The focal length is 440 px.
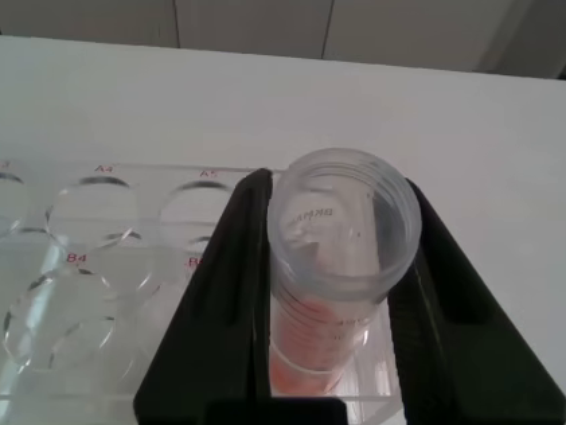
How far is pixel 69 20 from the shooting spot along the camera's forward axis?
95.9 centimetres

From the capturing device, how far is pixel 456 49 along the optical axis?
0.91m

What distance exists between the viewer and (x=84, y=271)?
13.4 cm

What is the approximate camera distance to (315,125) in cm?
27.4

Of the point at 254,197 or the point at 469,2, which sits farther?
the point at 469,2

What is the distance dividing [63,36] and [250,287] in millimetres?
1103

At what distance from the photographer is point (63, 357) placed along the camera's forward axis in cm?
13.1

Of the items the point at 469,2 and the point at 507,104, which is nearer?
the point at 507,104

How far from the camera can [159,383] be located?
0.07m

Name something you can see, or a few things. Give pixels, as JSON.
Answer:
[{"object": "clear rack", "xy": [19, 253]}]

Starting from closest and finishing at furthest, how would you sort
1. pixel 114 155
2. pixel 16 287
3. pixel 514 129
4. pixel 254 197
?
pixel 254 197 < pixel 16 287 < pixel 114 155 < pixel 514 129

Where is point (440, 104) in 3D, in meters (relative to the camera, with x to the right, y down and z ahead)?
(0.108, -0.074, 0.296)

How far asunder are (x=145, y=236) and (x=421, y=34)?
0.97 meters

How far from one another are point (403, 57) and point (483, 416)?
106.2cm

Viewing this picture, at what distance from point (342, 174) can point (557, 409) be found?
0.190 feet

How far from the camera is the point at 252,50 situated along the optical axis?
1189mm

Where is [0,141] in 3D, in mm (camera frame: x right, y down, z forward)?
(-161, -40, 245)

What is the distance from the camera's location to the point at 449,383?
69 mm
